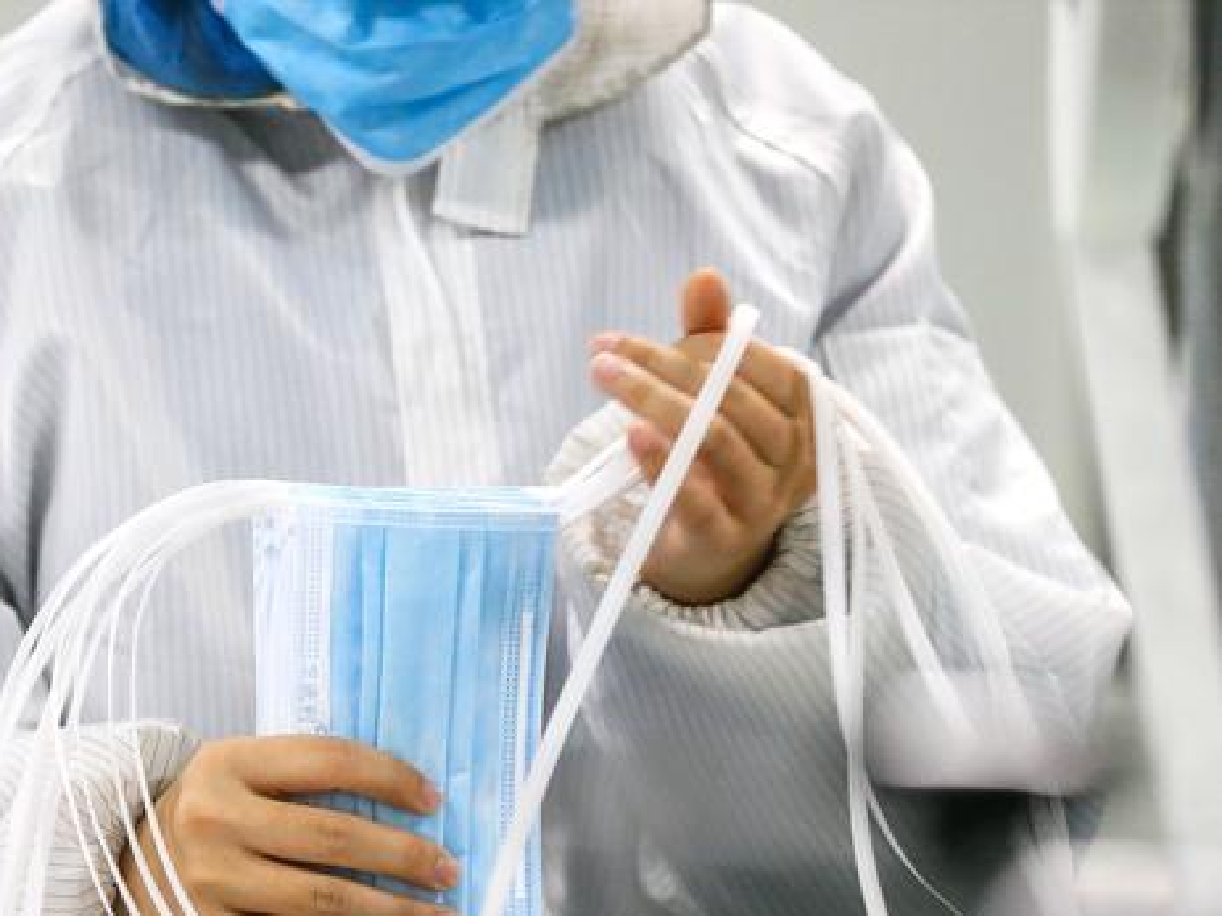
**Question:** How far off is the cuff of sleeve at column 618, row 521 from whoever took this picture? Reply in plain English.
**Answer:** The image puts the cuff of sleeve at column 618, row 521 at a depth of 103 centimetres.

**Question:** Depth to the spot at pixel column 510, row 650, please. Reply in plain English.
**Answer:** The range from the camera to the spot at pixel column 510, row 650 is 90 centimetres.

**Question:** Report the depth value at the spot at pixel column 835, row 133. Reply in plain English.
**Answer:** Measured from the camera, the spot at pixel column 835, row 133 is 131 centimetres away.

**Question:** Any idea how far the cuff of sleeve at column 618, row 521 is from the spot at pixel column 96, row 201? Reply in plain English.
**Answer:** distance from the cuff of sleeve at column 618, row 521 to the spot at pixel column 96, row 201 is roughly 32 centimetres

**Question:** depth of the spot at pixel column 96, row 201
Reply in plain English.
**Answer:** From the look of it, the spot at pixel column 96, row 201 is 125 centimetres from the camera.

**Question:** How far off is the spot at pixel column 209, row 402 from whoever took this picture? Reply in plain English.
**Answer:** The spot at pixel column 209, row 402 has a depth from the camera of 121 centimetres.

